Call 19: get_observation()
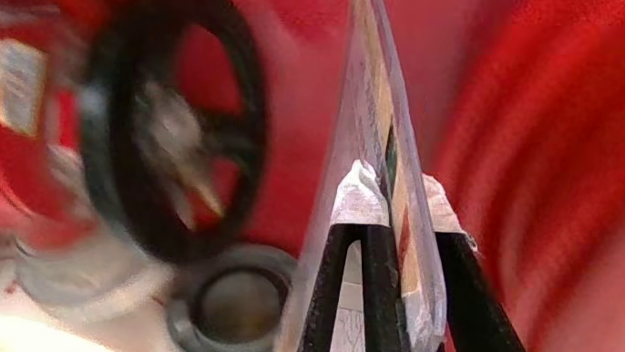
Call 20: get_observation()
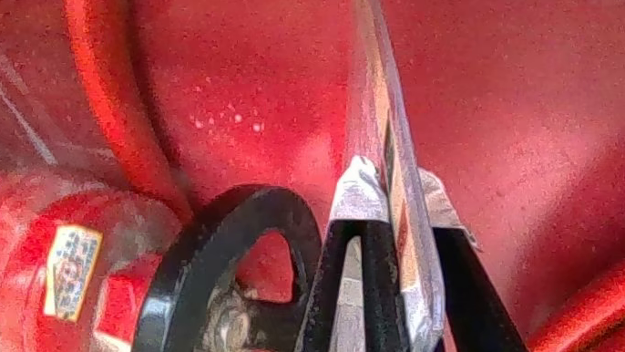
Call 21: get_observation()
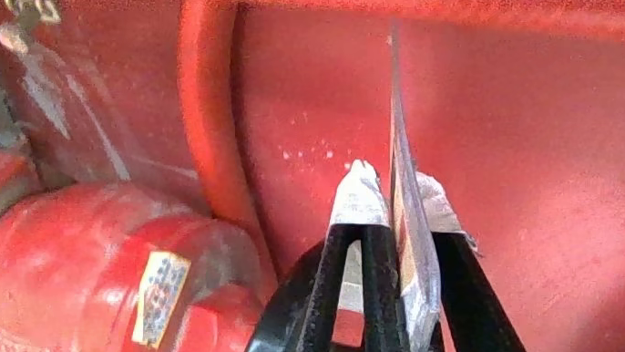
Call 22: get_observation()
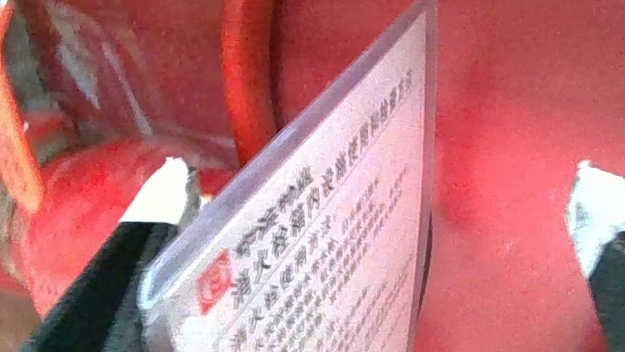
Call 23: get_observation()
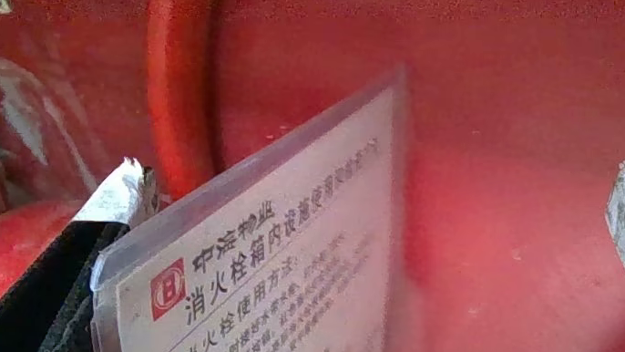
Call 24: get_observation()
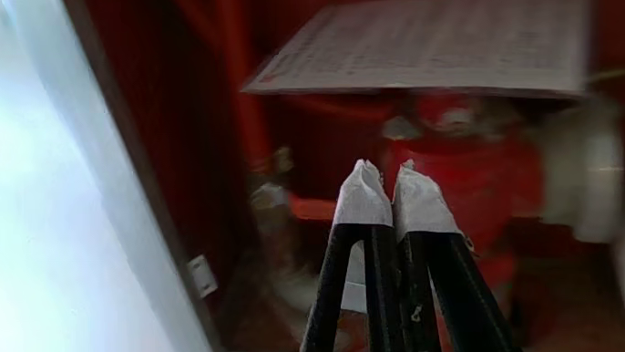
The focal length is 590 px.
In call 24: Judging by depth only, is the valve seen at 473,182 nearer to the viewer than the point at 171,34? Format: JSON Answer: {"estimate": true}
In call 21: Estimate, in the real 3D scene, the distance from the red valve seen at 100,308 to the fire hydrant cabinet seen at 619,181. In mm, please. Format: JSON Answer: {"estimate_mm": 191}
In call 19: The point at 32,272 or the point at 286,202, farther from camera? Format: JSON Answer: {"estimate": "point at 286,202"}
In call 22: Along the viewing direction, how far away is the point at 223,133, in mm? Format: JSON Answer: {"estimate_mm": 326}
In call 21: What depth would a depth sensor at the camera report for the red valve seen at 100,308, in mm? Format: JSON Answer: {"estimate_mm": 214}
